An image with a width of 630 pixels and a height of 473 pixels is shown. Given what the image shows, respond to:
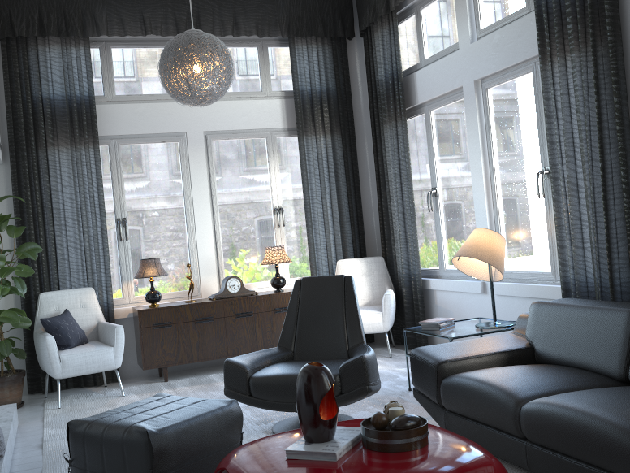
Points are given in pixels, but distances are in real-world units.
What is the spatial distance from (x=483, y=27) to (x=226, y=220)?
8.99ft

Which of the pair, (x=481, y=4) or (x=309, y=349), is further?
(x=481, y=4)

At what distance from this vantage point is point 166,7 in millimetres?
6157

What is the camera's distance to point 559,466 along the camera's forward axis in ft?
9.07

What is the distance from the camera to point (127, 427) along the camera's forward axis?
292 cm

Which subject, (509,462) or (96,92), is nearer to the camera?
(509,462)

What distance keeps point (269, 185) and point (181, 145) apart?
0.89 metres

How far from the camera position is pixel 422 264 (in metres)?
6.39

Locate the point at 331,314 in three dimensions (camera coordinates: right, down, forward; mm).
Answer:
(99, 464, 4318)

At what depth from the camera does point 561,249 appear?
14.5ft

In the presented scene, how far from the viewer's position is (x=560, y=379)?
10.4 feet

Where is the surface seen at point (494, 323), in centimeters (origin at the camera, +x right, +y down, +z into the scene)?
(109, 53, 444)

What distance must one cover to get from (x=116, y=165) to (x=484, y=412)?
407 cm

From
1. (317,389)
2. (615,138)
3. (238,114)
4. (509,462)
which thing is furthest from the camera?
(238,114)

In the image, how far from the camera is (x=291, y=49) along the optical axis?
6.58 m

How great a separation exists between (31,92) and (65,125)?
39cm

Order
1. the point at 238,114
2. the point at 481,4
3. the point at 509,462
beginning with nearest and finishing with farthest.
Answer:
the point at 509,462 < the point at 481,4 < the point at 238,114

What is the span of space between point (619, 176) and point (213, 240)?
355 centimetres

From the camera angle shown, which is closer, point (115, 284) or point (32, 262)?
point (32, 262)

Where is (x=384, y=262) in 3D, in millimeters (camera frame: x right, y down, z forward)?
(625, 238, 6521)

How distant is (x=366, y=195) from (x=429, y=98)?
52.8 inches

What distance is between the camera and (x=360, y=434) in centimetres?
267

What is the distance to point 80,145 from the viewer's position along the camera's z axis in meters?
5.94
